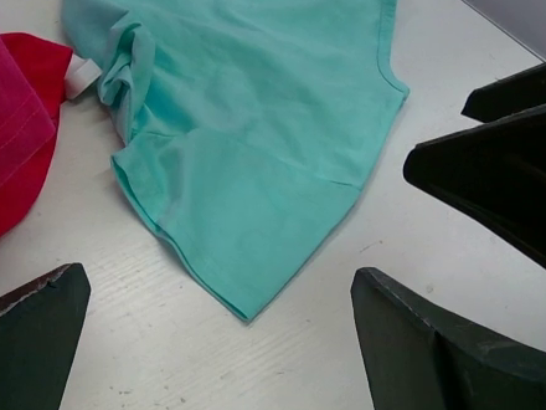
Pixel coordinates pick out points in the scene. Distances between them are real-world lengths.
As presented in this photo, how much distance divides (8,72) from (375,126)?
1.025 feet

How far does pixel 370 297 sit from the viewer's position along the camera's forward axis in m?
0.132

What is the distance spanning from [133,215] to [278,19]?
0.254 meters

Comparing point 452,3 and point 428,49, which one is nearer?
point 428,49

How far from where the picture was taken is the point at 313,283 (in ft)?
1.108

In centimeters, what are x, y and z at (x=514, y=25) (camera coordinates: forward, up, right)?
(64.0, 22.5, 30.2)

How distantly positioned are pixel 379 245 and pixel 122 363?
201 mm

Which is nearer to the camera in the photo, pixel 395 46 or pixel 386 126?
pixel 386 126

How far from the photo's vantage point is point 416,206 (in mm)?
399

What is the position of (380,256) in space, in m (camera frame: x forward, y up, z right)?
(0.363, -0.038, 0.078)

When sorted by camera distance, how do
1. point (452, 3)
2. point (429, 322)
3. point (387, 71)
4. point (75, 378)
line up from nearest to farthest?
point (429, 322) → point (75, 378) → point (387, 71) → point (452, 3)

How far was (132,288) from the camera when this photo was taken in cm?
30.6

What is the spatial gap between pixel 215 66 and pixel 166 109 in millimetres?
69

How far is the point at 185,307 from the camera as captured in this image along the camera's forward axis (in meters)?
0.307

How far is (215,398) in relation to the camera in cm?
27.8

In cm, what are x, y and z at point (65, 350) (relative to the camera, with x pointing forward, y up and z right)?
(12.9, -4.0, -5.7)

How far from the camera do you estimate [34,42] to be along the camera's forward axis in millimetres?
360

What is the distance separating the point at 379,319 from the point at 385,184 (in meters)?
0.292

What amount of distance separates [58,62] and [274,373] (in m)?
0.276

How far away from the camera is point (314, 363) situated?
0.999 ft

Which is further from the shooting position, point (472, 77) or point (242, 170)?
point (472, 77)

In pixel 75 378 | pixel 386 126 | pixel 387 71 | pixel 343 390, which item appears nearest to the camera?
pixel 75 378

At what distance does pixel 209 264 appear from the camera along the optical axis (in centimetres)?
32.3
